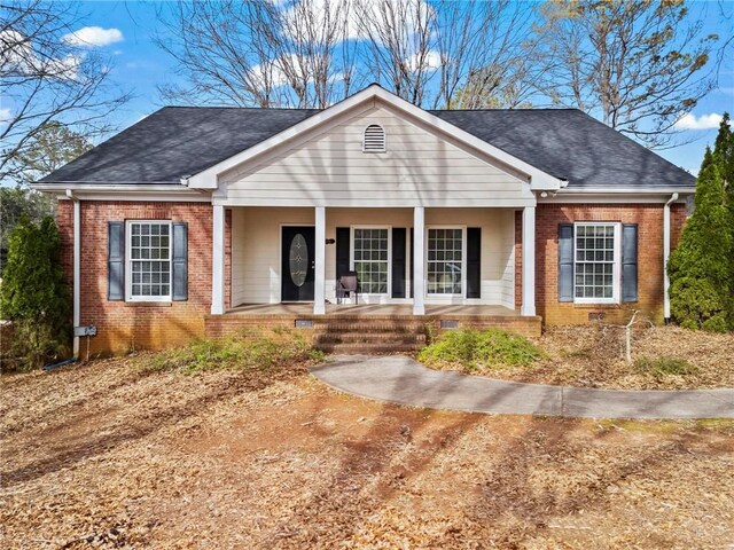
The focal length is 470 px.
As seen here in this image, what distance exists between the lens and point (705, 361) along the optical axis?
8.00m

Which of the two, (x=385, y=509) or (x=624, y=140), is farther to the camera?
(x=624, y=140)

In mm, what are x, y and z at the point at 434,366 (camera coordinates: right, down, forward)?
(1140, 1550, 8031)

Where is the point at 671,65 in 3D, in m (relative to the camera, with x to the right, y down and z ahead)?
(13.23, -9.09, 20.53)

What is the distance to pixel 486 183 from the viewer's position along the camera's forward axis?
999 centimetres

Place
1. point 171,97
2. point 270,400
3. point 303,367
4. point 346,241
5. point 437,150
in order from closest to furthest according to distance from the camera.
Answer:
point 270,400 → point 303,367 → point 437,150 → point 346,241 → point 171,97

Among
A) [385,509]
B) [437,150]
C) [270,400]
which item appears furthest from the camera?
[437,150]

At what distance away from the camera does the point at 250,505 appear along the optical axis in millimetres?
3697

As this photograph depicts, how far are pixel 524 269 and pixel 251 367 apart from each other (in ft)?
19.6

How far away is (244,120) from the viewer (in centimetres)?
1371

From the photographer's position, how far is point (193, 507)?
3711 mm

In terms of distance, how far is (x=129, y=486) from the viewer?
4.08 meters

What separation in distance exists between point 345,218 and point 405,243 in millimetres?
1680

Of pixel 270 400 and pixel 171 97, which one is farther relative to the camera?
pixel 171 97

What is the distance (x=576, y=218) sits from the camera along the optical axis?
1093 centimetres

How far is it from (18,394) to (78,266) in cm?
355

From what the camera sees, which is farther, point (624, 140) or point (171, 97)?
point (171, 97)

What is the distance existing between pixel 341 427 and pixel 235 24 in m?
24.0

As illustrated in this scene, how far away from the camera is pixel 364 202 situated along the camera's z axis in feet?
32.9

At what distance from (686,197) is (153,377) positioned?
11992mm

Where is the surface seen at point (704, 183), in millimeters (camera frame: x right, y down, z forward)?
(7477, -2018, 10461)

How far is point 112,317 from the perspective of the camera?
10.4 metres

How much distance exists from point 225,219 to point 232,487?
25.1 feet
